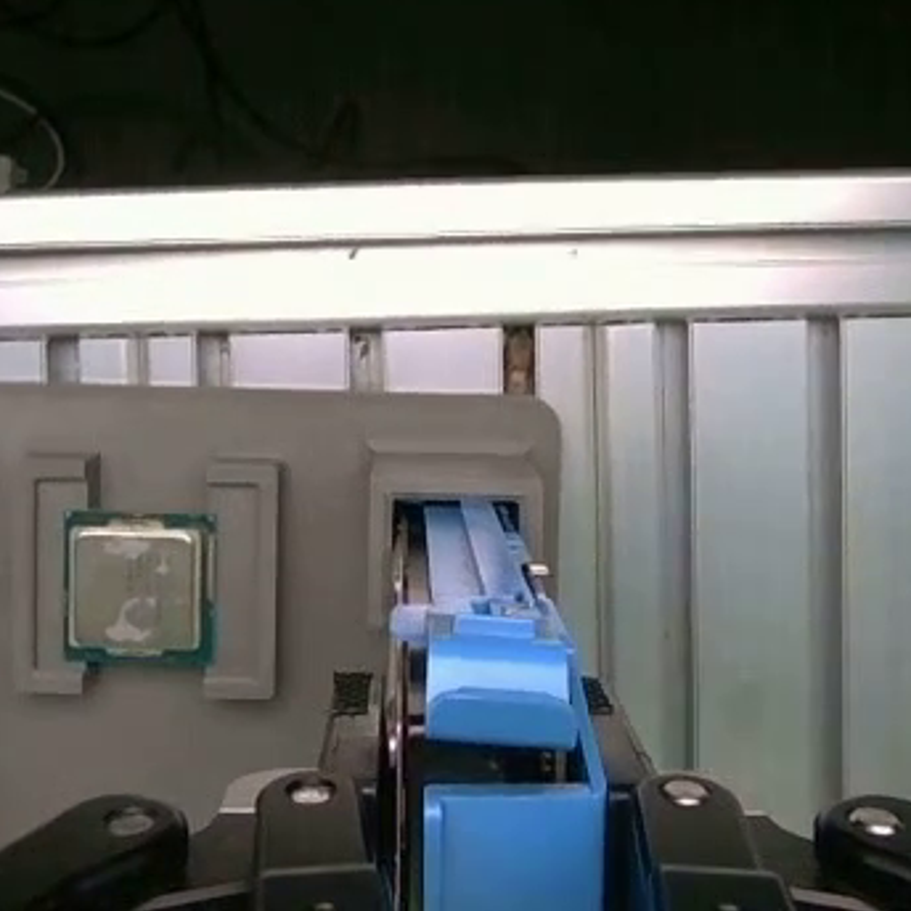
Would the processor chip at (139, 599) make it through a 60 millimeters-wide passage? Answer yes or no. Yes
